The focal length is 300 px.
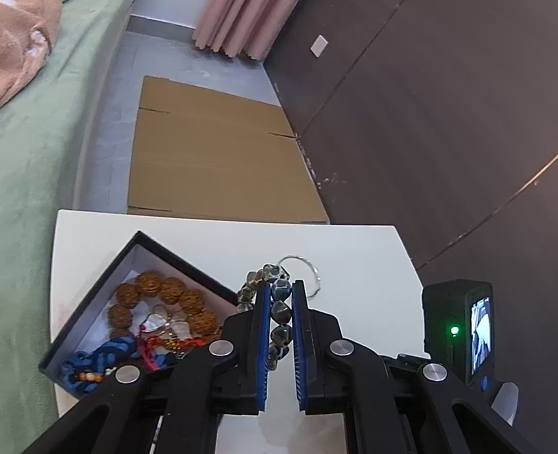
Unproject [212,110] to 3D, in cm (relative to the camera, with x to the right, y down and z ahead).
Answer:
(-27.2, -47.8, 115.7)

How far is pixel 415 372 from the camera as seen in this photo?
0.223ft

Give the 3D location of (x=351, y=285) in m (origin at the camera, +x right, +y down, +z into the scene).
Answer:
(0.085, 0.069, 0.345)

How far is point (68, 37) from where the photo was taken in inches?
13.49

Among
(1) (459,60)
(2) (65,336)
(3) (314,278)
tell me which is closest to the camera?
(2) (65,336)

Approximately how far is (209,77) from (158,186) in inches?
29.37

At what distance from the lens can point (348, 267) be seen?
14.19 inches

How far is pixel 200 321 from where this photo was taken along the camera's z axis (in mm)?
200

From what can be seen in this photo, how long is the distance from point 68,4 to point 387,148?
96.9 cm

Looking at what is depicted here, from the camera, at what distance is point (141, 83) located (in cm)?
104.4

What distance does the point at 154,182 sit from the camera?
0.84 metres

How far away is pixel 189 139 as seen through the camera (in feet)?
3.29

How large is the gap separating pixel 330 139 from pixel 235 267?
3.111 feet

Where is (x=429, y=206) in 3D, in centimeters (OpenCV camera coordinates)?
(41.9, -5.5, 77.0)

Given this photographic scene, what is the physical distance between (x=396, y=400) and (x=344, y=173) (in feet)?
3.41

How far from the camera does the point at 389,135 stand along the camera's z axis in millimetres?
888

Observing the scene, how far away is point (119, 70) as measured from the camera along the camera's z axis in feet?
3.35

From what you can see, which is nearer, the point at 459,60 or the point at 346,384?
the point at 346,384

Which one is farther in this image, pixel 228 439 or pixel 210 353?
pixel 228 439

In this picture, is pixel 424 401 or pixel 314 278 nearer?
pixel 424 401

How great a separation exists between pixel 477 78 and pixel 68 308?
3.091 feet

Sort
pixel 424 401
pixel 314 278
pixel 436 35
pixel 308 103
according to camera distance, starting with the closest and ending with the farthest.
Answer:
pixel 424 401 < pixel 314 278 < pixel 436 35 < pixel 308 103

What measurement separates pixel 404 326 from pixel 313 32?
4.512ft
